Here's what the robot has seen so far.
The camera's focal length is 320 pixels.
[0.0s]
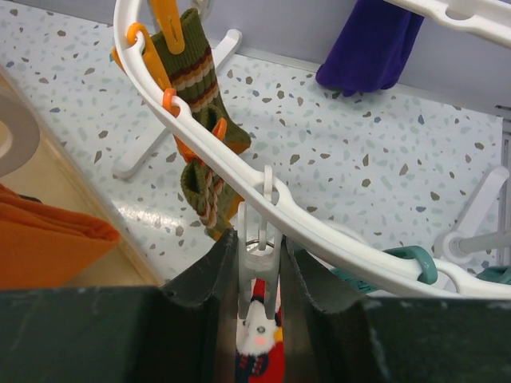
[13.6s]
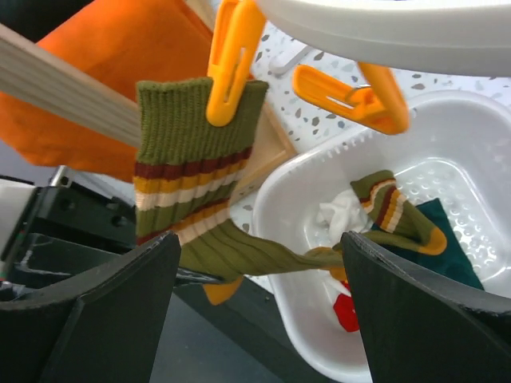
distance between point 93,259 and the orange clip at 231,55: 15 cm
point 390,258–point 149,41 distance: 32 cm
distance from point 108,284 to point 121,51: 31 cm
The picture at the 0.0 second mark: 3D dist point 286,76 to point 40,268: 54 cm
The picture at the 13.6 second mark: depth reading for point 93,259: 20 cm
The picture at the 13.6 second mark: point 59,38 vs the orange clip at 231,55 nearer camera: the orange clip at 231,55
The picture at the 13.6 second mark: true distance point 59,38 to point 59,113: 10 cm
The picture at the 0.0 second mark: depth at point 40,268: 30 cm
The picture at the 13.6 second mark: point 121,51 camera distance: 32 cm
